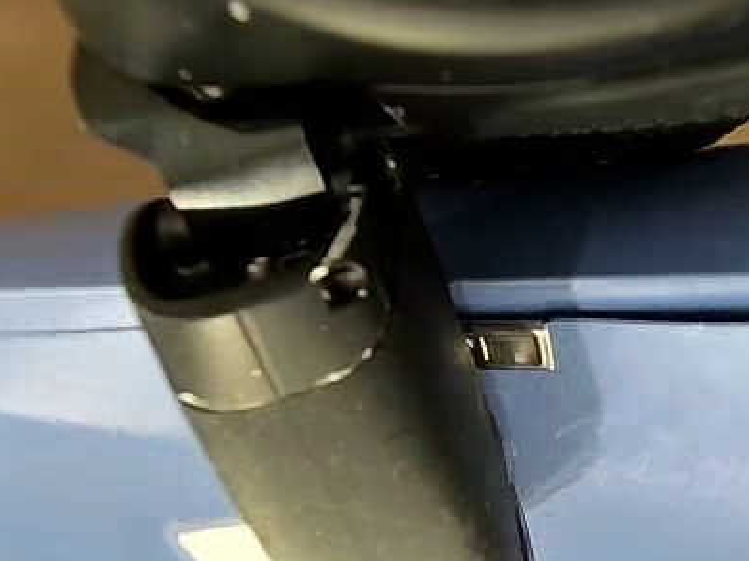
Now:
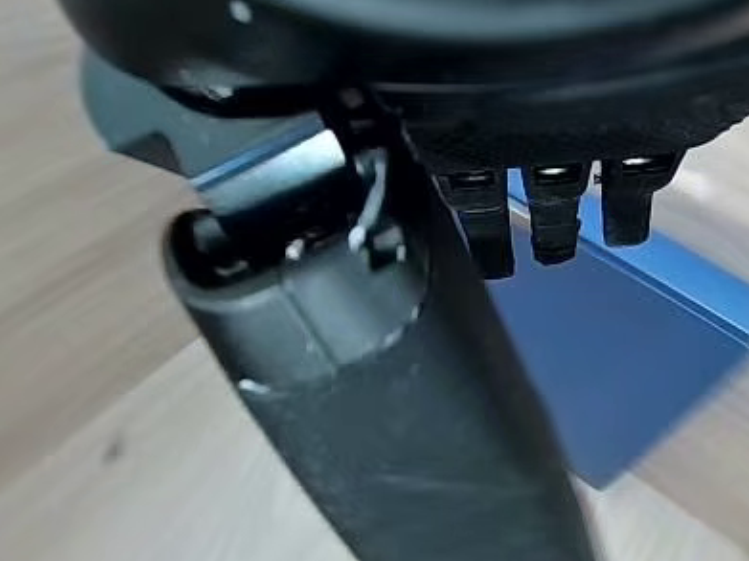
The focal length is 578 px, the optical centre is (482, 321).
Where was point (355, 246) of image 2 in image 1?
moved
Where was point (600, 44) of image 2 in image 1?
on the gripper
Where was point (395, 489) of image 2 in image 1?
moved
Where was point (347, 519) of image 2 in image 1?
on the gripper
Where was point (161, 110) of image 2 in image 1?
on the gripper
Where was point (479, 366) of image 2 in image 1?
on the gripper
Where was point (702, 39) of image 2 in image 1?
on the gripper
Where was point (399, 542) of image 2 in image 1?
on the gripper
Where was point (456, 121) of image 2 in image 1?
on the gripper
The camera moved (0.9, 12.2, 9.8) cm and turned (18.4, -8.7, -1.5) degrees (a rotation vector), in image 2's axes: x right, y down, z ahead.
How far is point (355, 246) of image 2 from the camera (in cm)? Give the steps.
Match in image 1: it moved, so can't triangulate
Depth: about 5.6 cm
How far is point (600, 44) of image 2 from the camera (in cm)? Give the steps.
Match in image 1: it moves with the camera, so can't triangulate
Depth: about 5.5 cm
